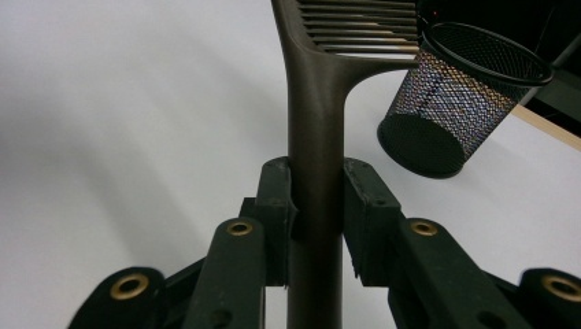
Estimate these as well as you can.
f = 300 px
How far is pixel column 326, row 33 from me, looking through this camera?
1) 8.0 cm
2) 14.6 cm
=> 1
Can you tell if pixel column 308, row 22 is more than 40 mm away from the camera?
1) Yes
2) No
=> 1
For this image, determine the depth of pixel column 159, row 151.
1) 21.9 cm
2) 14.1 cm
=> 1
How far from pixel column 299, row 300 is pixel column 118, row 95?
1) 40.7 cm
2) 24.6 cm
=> 2
